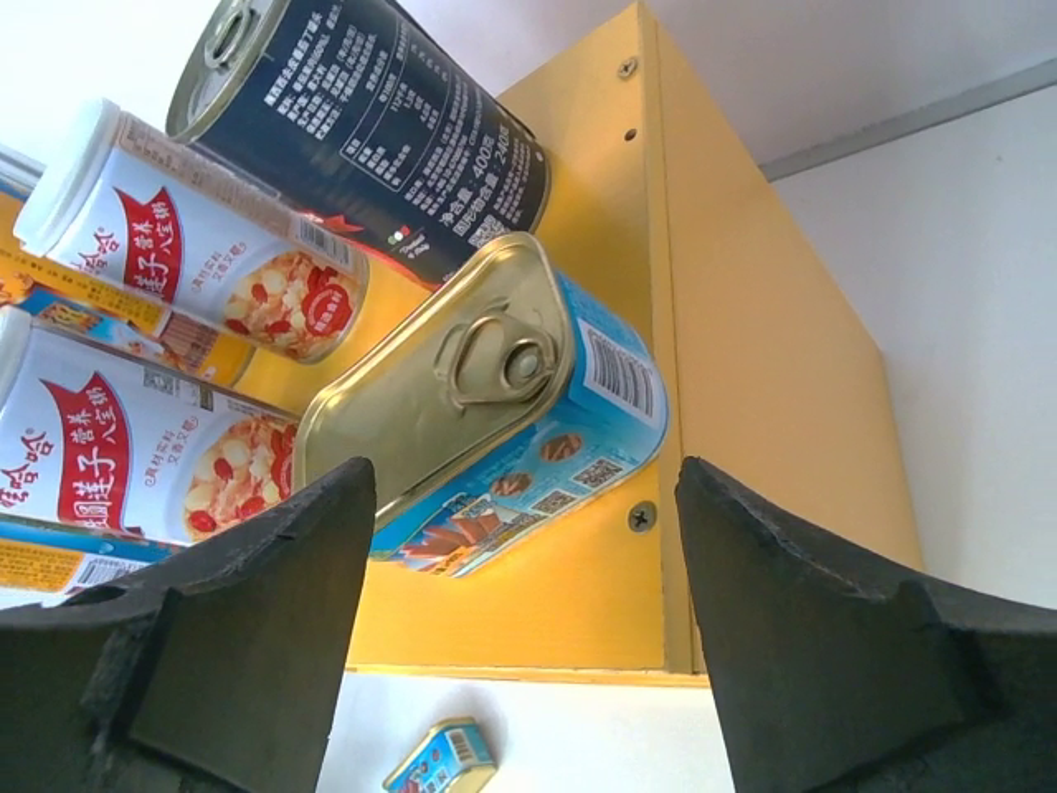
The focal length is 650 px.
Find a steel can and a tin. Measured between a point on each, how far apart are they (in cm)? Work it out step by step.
Steel can: pixel (332, 99), depth ≈ 17.8 cm
Tin: pixel (129, 210), depth ≈ 23.2 cm
Difference in the image plane ≈ 9.2 cm
Depth difference = 23.2 - 17.8 = 5.4 cm
Distance = sqrt(difference in the image plane^2 + depth difference^2) = sqrt(9.2^2 + 5.4^2) = 10.7 cm
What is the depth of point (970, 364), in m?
0.44
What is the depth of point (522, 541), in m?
0.19
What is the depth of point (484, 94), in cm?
22.3
